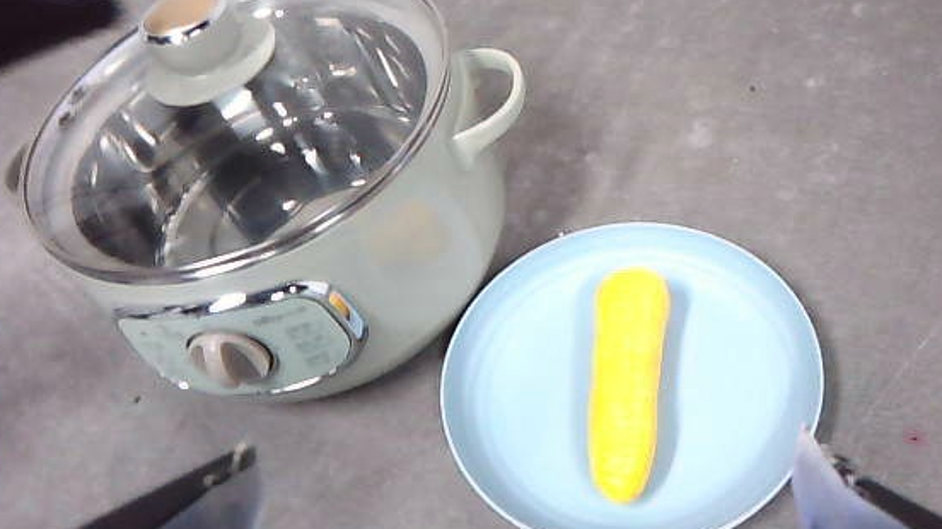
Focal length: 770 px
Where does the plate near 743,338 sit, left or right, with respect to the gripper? right
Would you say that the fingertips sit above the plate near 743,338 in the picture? no
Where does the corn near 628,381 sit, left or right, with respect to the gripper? right
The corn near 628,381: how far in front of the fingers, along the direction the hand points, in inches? 9.1 in
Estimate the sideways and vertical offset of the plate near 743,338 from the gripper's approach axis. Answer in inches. right by 4.5 in and down by 3.6 in
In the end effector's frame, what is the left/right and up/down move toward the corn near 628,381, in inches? right by 1.9 in and down by 3.8 in
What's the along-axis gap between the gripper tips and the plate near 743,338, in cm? 27.4 cm
